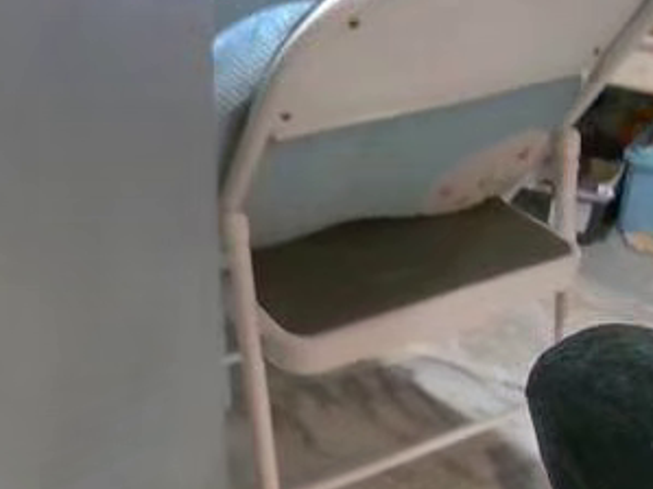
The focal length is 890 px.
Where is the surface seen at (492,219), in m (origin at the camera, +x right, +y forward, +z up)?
(0.176, 1.020, 0.025)

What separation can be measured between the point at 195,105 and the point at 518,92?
0.432 meters

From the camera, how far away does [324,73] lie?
27.99 inches

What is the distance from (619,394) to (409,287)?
815 mm

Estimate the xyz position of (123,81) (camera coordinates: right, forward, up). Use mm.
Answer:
(-114, 497, 91)

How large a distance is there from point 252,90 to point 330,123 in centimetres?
9.3

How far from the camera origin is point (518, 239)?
994 mm

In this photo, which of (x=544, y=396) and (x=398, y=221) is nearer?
(x=544, y=396)

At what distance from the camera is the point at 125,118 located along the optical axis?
505 mm

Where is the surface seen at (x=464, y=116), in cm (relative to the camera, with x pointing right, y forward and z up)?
(12.5, 88.5, 11.9)

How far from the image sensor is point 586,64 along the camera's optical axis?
0.922 m

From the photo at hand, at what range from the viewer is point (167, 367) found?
60.8 cm

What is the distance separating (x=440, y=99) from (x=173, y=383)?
0.369 meters

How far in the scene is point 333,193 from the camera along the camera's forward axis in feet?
2.923

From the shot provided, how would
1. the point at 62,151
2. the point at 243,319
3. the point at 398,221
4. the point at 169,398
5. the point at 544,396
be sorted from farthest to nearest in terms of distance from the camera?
1. the point at 398,221
2. the point at 243,319
3. the point at 169,398
4. the point at 62,151
5. the point at 544,396

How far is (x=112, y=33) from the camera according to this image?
1.570ft

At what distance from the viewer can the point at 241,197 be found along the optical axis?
78.8cm

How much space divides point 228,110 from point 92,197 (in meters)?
0.242

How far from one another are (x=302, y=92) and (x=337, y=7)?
0.082 meters

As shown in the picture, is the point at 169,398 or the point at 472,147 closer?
the point at 169,398

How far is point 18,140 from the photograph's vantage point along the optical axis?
0.431 metres

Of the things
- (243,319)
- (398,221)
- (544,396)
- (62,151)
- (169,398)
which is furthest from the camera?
(398,221)

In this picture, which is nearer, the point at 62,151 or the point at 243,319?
the point at 62,151
